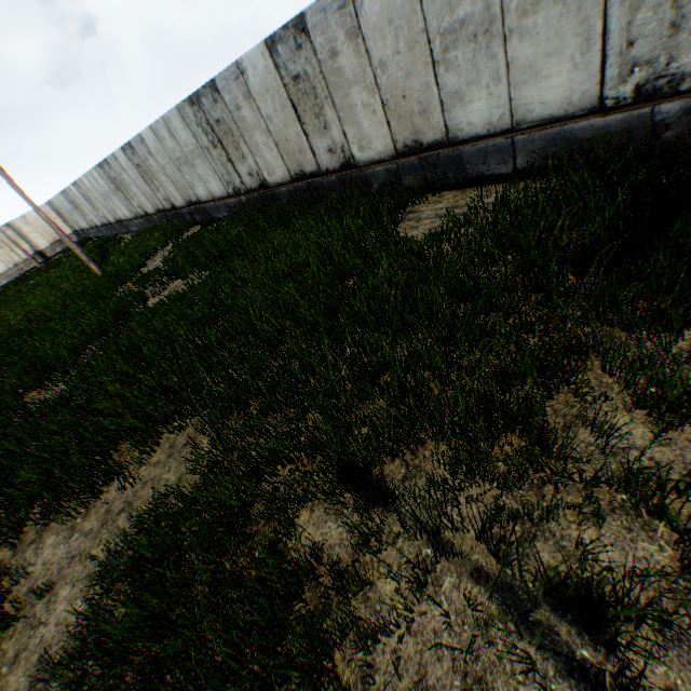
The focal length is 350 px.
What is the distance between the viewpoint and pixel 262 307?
6.34 meters

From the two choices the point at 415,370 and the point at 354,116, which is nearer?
the point at 415,370

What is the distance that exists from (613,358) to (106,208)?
27032mm

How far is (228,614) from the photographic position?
8.79 ft

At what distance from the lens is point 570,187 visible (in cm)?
475

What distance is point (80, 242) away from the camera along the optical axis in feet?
90.1

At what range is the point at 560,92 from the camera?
522 cm

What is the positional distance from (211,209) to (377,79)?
946 cm

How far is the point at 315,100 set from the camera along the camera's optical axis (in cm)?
776

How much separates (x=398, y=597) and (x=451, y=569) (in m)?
0.43

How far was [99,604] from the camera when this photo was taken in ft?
10.4

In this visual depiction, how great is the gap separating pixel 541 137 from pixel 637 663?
6660mm

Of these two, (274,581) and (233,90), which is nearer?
(274,581)

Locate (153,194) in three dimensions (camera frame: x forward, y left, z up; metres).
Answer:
(16.20, 8.99, 7.06)

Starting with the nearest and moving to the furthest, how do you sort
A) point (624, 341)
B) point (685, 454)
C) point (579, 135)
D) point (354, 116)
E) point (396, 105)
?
point (685, 454)
point (624, 341)
point (579, 135)
point (396, 105)
point (354, 116)

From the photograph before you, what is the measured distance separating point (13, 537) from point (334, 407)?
459cm

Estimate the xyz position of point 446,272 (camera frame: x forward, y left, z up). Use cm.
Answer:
(492, -144, 104)

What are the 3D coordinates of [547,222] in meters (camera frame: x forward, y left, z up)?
(4.76, -2.79, 1.69)

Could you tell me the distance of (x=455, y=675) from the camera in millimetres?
2096

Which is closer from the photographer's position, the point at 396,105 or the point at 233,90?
the point at 396,105

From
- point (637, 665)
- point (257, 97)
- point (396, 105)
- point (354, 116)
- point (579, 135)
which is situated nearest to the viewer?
point (637, 665)

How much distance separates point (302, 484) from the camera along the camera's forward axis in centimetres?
347

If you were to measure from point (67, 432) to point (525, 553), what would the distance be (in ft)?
22.3
